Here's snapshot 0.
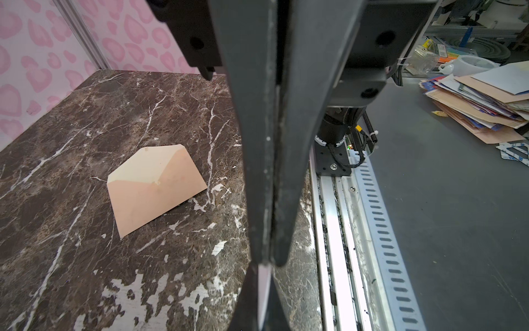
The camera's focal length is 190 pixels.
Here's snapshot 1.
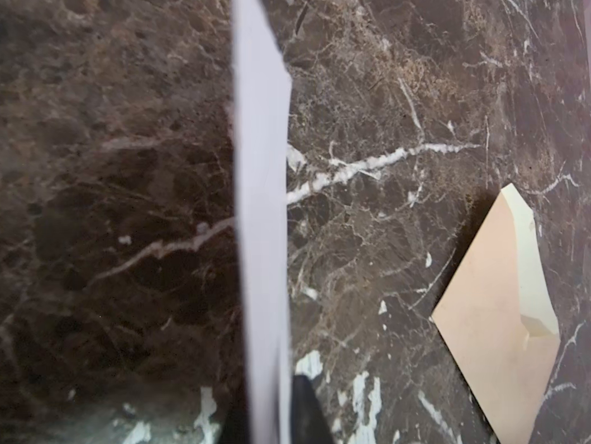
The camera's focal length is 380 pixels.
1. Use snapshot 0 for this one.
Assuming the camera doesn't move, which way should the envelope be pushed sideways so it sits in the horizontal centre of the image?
right
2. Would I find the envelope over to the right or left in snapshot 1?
right
